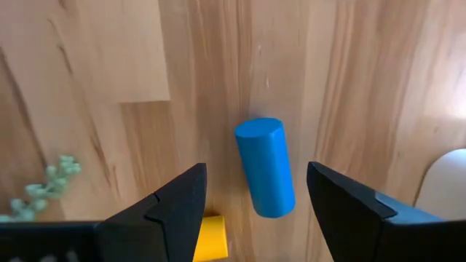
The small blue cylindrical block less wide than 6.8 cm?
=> Yes
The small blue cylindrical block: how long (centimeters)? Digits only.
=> 6.8
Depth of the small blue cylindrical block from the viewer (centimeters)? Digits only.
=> 14.3
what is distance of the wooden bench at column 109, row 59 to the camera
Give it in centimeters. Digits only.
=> 13.9
